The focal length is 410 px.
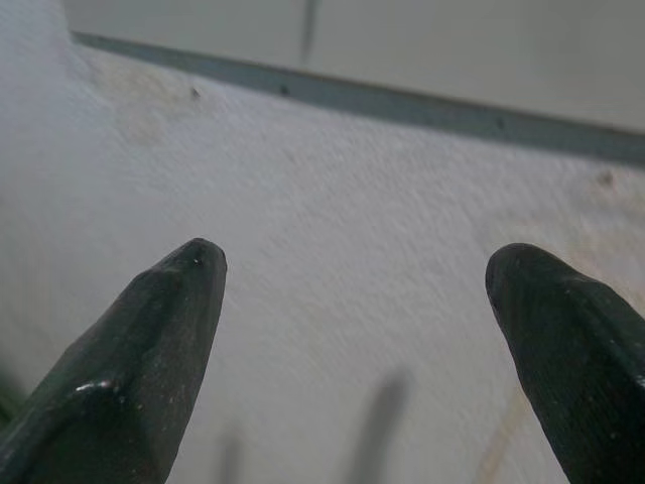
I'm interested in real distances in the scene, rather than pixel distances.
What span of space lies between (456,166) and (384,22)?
5.1 centimetres

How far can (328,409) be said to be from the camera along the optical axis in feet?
0.782

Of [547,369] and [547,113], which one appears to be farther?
[547,113]

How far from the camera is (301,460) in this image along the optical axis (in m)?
0.285

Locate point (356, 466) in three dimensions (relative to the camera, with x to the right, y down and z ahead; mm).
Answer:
(20, 138, 246)

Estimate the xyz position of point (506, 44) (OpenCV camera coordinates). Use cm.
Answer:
(5.0, -5.3, 11.1)

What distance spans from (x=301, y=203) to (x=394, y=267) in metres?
0.050

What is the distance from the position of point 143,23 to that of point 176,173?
0.074m

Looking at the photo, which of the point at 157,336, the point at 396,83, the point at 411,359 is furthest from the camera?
the point at 411,359

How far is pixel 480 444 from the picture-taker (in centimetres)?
17.8

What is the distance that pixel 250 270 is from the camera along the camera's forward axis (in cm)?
22.4

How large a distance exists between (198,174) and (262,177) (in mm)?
46

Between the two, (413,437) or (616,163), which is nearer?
(616,163)

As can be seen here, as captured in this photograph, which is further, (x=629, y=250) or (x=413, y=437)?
(x=413, y=437)

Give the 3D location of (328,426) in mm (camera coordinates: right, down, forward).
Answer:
(3, 114, 245)

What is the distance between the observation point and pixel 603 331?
2.50 inches

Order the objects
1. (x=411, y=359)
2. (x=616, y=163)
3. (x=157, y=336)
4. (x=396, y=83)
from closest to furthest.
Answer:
(x=157, y=336), (x=616, y=163), (x=396, y=83), (x=411, y=359)

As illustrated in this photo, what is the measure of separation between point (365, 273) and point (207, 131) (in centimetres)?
10.1

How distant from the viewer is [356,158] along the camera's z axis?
6.16 inches

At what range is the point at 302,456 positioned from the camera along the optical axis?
0.281 meters

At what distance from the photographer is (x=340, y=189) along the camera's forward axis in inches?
6.56

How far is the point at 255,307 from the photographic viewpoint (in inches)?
9.30

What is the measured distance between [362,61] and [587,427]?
0.117 meters
